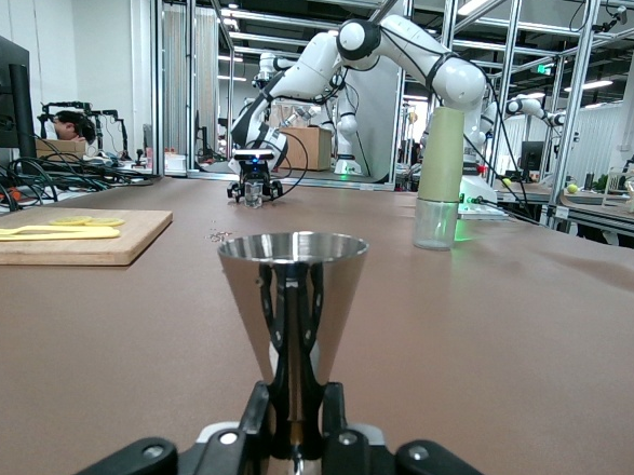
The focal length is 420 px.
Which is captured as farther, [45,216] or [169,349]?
[45,216]

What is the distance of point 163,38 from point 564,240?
5.393 ft

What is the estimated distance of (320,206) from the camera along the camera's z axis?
1.187 m

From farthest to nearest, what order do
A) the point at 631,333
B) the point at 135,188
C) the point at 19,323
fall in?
the point at 135,188 → the point at 631,333 → the point at 19,323

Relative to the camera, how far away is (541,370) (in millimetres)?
304

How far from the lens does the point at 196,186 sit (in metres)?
1.527

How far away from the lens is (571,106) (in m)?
1.799

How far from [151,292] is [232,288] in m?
0.333

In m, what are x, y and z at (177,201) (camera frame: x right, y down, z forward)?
(-0.361, -0.093, 1.095)

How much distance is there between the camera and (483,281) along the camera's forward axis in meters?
0.533

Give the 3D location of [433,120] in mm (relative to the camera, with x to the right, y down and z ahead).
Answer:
(194, -195, 697)

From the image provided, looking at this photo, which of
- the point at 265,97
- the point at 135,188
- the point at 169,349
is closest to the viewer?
the point at 169,349

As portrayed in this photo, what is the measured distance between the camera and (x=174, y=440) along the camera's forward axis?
0.684ft

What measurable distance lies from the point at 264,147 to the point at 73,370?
0.979m

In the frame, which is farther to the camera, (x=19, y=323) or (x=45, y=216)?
(x=45, y=216)

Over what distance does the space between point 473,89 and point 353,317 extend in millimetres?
791

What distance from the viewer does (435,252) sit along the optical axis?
69.3cm

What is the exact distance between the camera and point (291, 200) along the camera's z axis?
1.294m

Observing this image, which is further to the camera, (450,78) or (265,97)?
(265,97)

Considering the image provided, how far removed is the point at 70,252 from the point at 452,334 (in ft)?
1.410

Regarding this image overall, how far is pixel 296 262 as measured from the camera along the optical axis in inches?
4.26

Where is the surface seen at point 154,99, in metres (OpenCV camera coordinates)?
(-0.671, -0.570, 1.753)

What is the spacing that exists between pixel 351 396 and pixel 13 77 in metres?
1.386
